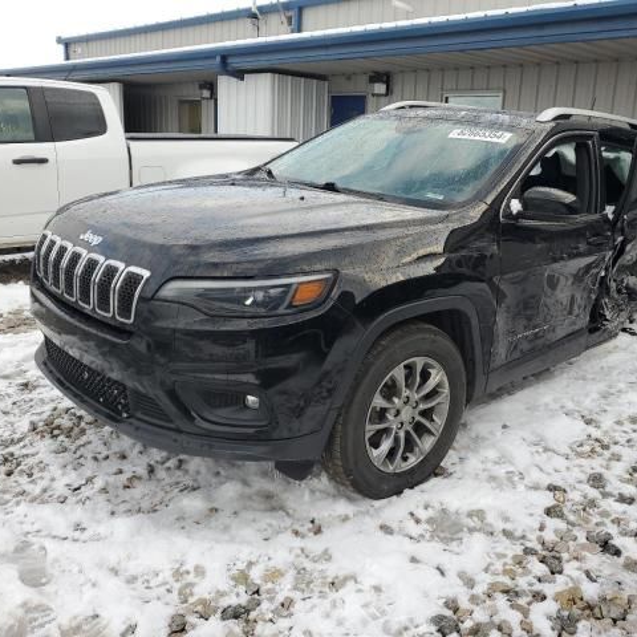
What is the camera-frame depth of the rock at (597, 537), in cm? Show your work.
Edges: (587, 532), (609, 541)
Physical size across the view ≈ 10.8 cm
Size in the image = √((609 − 587)² + (541 − 532)²) = 24 px
Focal length ≈ 660 px
Distance from the camera = focal length × physical size / size in the image = 660 × 10.8 / 24 = 297.0 cm
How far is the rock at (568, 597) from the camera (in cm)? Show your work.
Edges: (554, 597), (582, 597)
Physical size across the view ≈ 10.9 cm
Size in the image = 582 − 554 = 28 px
Distance from the camera = focal length × physical size / size in the image = 660 × 10.9 / 28 = 256.9 cm
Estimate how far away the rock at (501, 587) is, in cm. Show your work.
Edges: (489, 586), (513, 588)
Physical size across the view ≈ 9.4 cm
Size in the image = √((513 − 489)² + (588 − 586)²) = 24 px
Distance from the camera = focal length × physical size / size in the image = 660 × 9.4 / 24 = 258.5 cm
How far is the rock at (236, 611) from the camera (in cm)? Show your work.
Edges: (220, 615), (248, 610)
Physical size across the view ≈ 10.2 cm
Size in the image = √((248 − 220)² + (615 − 610)²) = 28 px
Distance from the camera = focal length × physical size / size in the image = 660 × 10.2 / 28 = 240.4 cm
